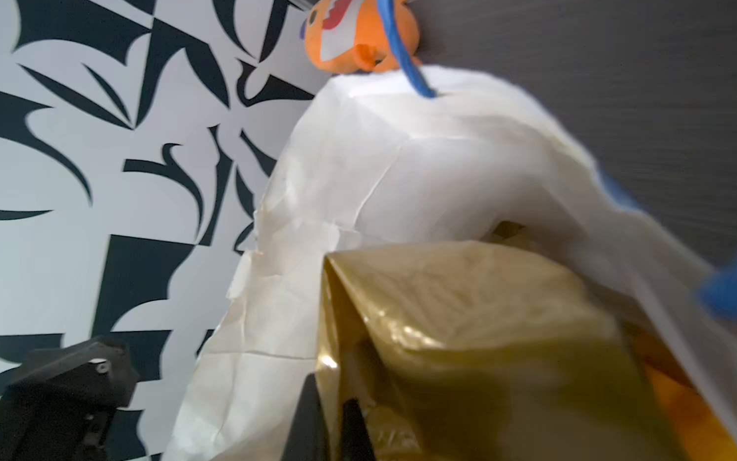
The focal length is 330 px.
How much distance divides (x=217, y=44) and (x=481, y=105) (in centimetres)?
59.3

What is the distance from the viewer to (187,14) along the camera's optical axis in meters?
0.51

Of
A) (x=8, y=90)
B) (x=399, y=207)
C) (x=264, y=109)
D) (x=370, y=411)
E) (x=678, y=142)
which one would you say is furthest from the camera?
(x=264, y=109)

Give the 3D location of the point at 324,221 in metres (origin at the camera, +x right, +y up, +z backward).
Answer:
(-0.024, 0.004, -0.178)

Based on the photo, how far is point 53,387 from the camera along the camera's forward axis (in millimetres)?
195

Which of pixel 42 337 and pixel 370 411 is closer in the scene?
pixel 370 411

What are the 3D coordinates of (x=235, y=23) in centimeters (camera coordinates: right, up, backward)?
(-23.0, 33.3, -55.1)

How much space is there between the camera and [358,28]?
1.493ft

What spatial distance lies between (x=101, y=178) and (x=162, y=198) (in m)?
0.09

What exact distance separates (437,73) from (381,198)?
0.307ft

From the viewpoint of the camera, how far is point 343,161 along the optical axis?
15.7 cm

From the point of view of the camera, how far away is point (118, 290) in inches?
21.62

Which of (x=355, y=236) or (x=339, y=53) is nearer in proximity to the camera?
(x=355, y=236)

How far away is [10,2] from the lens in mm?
386

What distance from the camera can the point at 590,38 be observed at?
1.004 feet

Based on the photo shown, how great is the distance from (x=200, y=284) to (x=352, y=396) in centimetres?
64.0

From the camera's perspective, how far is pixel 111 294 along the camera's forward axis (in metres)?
0.54

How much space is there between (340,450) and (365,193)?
123 millimetres

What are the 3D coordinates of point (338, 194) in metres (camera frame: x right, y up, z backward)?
(-0.017, 0.017, -0.171)

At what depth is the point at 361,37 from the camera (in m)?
0.46

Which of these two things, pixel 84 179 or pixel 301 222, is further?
pixel 84 179

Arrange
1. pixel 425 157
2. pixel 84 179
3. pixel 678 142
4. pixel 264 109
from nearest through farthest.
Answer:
pixel 425 157 < pixel 678 142 < pixel 84 179 < pixel 264 109

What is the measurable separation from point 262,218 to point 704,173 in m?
0.29
